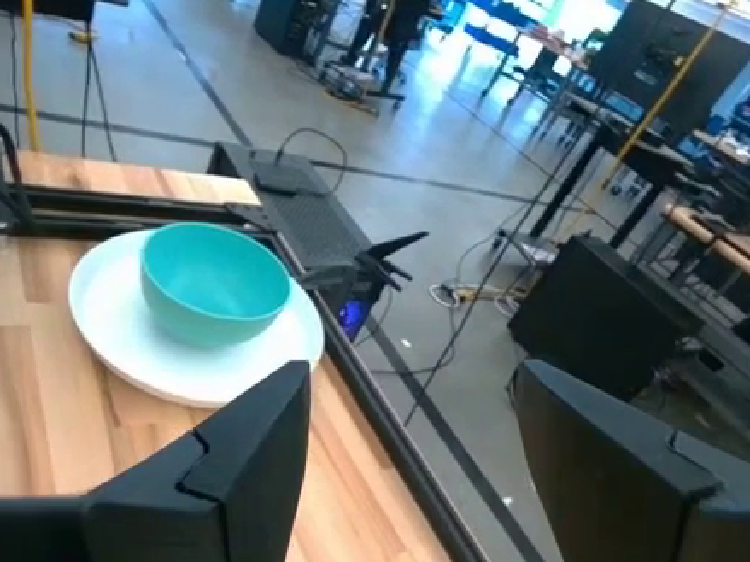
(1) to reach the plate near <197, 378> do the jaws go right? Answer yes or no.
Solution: No
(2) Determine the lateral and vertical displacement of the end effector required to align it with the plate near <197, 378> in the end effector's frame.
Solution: It's 6.8in to the left and 8.0in down.
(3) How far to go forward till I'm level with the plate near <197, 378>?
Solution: 14.0in or so.
